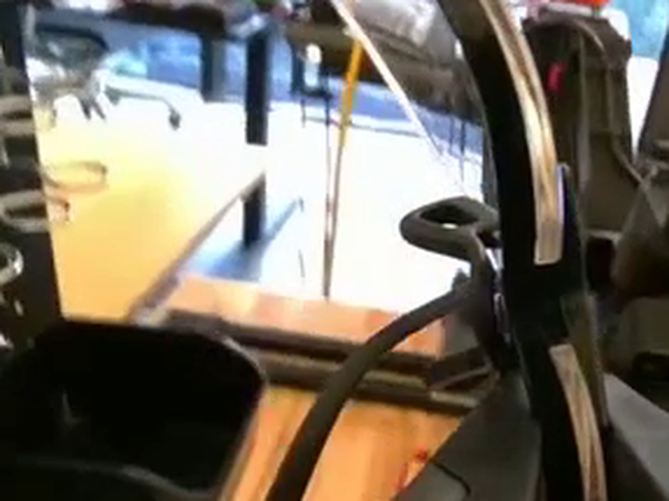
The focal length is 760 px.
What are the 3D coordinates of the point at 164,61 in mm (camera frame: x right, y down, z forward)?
(-699, -800, 3408)

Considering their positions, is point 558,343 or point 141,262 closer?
point 558,343

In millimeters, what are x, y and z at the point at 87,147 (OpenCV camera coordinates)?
(-390, -164, 1315)

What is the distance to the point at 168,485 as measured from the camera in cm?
32.0

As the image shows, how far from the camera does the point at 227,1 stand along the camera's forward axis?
2.025 metres

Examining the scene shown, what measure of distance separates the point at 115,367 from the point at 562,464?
0.343 meters

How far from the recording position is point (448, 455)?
76 millimetres

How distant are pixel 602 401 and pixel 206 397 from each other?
32.5 centimetres

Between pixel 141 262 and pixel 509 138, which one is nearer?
pixel 509 138

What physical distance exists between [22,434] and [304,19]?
2.635 ft

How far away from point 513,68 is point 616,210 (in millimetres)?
480

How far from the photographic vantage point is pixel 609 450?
7.7 centimetres

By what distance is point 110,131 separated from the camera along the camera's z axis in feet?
4.547

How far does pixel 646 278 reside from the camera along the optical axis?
1.389ft

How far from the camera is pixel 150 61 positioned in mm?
3413

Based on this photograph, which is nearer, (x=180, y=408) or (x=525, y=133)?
(x=525, y=133)

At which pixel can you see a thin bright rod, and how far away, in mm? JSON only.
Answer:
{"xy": [541, 194], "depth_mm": 85}

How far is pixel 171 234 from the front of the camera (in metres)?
1.075
